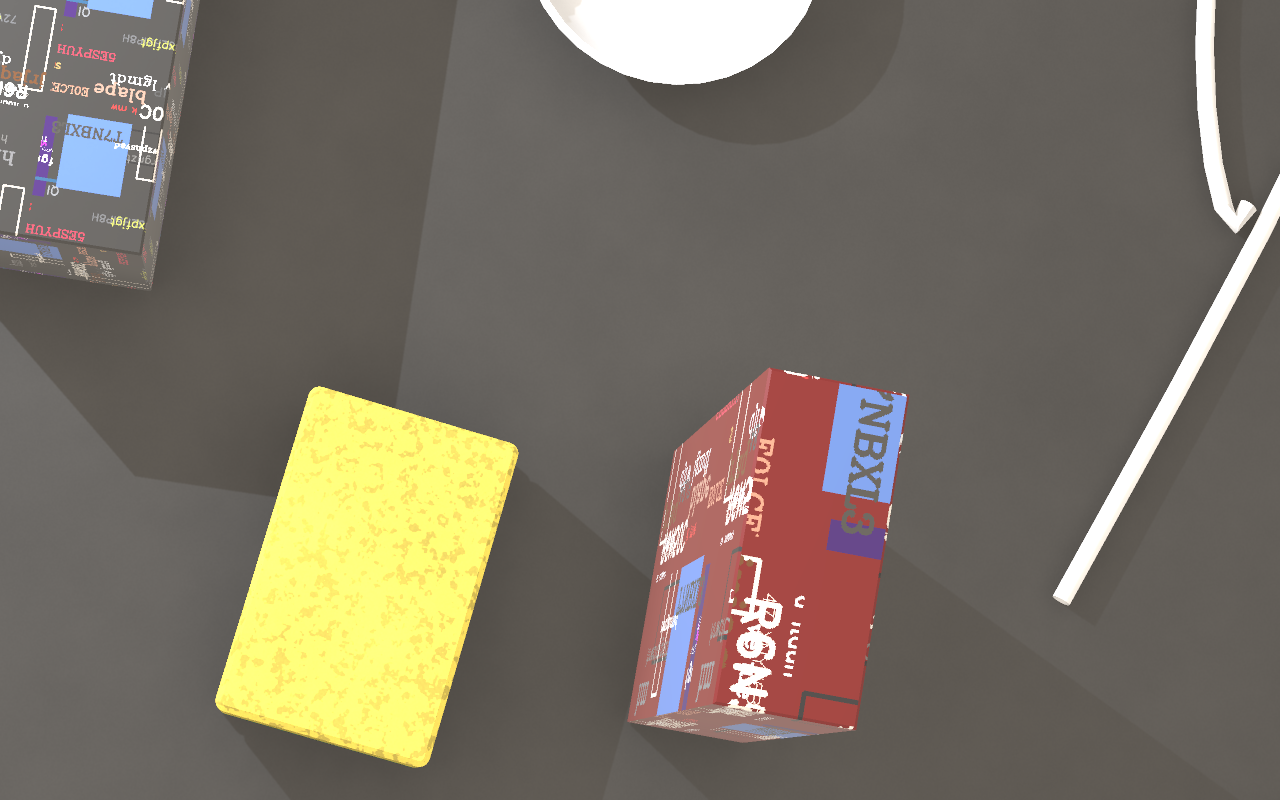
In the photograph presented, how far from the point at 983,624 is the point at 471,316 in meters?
0.210

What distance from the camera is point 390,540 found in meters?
0.897

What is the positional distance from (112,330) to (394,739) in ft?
0.570

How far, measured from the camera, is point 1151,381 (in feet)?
3.202

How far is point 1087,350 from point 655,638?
19.8cm

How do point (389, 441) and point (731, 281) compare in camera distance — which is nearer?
point (389, 441)

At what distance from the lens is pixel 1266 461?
97.7 cm

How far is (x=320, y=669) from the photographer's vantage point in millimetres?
888

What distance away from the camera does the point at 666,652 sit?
86.5cm

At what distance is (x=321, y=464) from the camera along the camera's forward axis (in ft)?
2.944

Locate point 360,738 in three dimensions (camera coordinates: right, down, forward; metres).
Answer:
(-0.091, 0.110, 0.886)

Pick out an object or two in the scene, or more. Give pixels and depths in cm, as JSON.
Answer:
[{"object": "sponge", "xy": [367, 578], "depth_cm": 89.4}]

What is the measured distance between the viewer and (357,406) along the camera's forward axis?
902 millimetres

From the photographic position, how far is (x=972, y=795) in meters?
0.946

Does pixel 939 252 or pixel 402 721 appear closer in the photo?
pixel 402 721

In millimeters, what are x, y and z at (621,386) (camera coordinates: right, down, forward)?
(-6, -5, 951)

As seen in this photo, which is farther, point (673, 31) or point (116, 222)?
point (673, 31)

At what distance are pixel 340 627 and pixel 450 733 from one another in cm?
6.3
